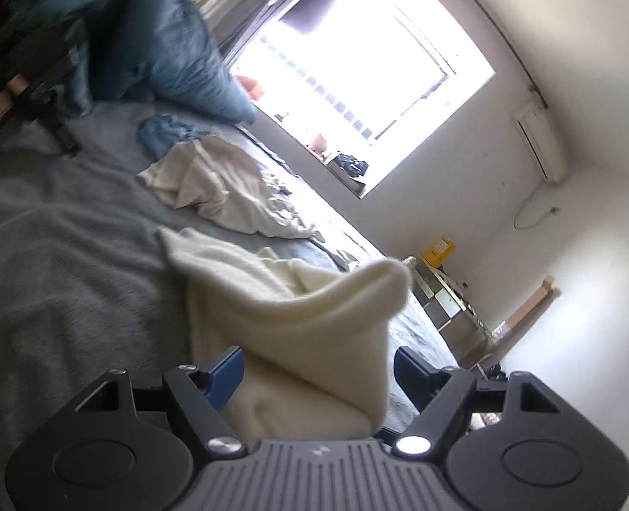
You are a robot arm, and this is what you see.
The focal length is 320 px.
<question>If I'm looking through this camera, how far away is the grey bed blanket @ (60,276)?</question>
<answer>19 cm.</answer>
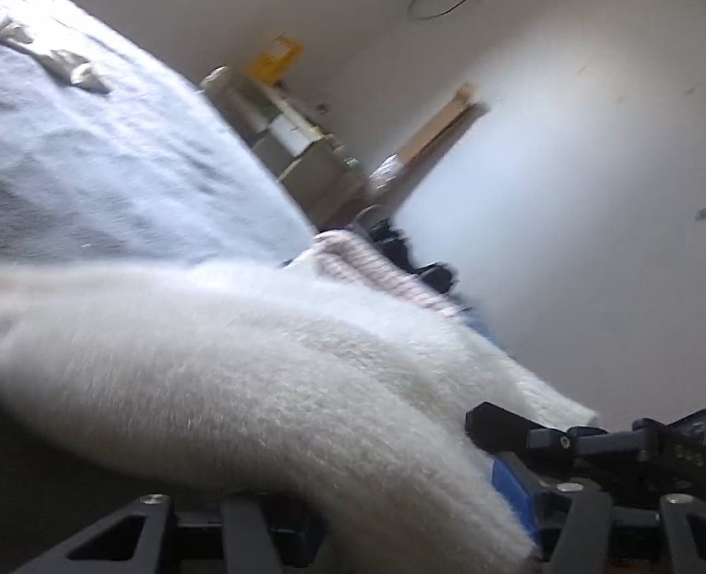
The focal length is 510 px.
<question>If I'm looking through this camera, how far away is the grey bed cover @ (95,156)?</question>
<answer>54 cm.</answer>
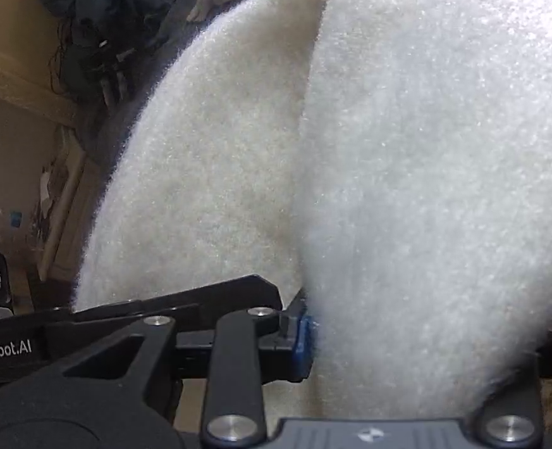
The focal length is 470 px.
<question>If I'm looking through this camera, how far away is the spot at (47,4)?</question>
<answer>132 cm.</answer>
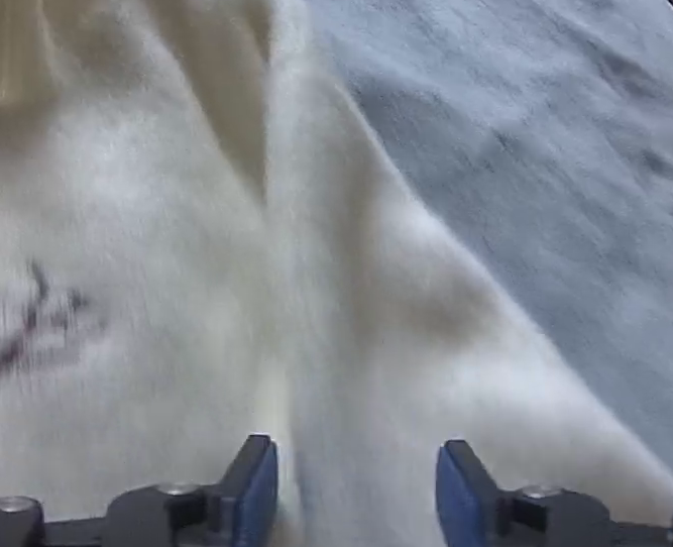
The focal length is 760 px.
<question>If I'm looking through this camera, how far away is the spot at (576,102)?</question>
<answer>45 cm.</answer>
